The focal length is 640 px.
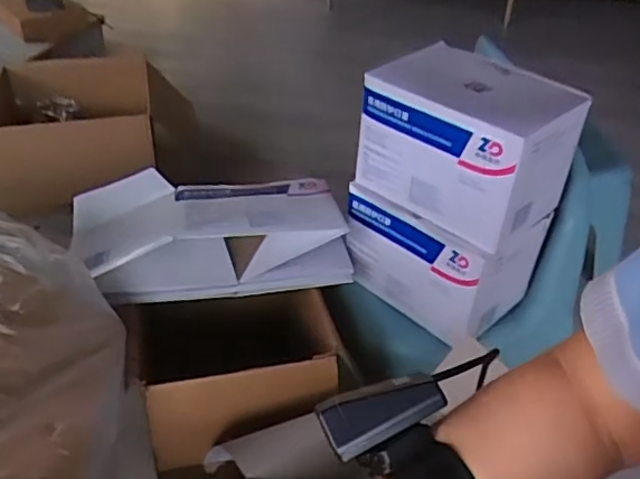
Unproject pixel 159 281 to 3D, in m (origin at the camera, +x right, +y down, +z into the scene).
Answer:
(-0.246, 0.064, 0.987)

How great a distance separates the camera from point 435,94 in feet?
3.022

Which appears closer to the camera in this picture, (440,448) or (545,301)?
(440,448)

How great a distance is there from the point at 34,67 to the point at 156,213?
151.1 centimetres

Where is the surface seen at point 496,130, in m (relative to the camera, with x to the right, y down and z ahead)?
(0.231, -0.143, 0.842)

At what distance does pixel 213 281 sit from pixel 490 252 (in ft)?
1.407

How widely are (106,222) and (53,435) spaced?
0.531 metres

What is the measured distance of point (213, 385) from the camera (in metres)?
0.889

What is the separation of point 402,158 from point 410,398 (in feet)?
2.154

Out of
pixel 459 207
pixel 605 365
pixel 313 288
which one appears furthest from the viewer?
pixel 313 288

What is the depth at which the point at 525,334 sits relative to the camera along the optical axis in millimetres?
1108

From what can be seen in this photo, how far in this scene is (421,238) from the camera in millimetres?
1010

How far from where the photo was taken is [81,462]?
679 mm

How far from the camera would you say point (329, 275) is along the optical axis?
3.494ft

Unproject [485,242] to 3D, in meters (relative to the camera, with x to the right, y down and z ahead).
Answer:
(0.238, 0.004, 0.929)

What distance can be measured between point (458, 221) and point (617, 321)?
0.613 m

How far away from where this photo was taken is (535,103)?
2.989ft

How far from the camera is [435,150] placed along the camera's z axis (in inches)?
36.26

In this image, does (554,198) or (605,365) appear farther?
(554,198)

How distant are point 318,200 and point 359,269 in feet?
0.494

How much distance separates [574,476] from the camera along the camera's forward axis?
0.352 metres

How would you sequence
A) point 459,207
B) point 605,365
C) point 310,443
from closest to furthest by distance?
point 605,365
point 310,443
point 459,207

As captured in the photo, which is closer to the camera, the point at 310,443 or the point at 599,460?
the point at 599,460
